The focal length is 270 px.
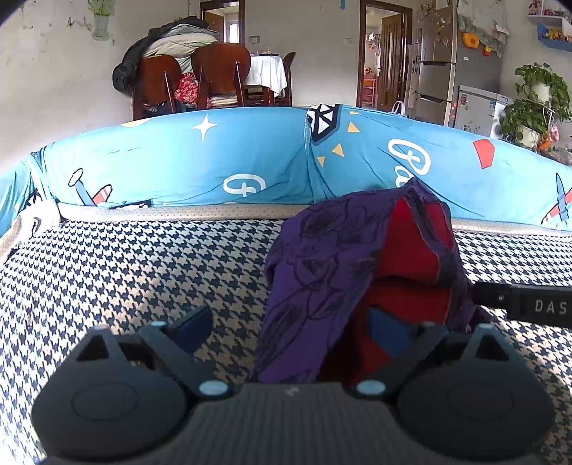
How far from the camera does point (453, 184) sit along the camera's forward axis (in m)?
0.424

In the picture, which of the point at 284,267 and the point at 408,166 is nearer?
the point at 284,267

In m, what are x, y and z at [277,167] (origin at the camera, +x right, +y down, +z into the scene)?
(-0.023, -0.134, 0.436)

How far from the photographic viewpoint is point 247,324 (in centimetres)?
28.4

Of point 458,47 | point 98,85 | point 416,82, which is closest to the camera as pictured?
point 98,85

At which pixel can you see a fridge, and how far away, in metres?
[436, 72], 1.767 metres

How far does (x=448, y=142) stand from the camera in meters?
0.402

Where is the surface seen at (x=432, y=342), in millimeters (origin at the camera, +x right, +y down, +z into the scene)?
(48, 33, 78)

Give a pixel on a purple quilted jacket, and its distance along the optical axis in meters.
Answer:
(322, 268), 0.191 meters

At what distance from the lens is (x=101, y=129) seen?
436 mm

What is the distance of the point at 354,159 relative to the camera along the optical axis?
425 mm

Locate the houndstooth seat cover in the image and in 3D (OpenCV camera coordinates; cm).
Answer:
(143, 268), at (-21.7, 3.1, 34.6)

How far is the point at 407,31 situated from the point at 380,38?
0.690 metres

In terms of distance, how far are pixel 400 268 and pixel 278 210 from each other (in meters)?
0.303

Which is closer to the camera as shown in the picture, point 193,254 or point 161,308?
point 161,308

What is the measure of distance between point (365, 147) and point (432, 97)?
2.302 m

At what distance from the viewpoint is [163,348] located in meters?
0.074

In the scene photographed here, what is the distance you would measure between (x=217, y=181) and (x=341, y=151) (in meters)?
0.221

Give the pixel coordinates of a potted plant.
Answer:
[537, 97]

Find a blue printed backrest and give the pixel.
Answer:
(179, 161)

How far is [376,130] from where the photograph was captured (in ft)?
1.339

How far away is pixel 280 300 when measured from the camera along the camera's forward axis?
19.7cm
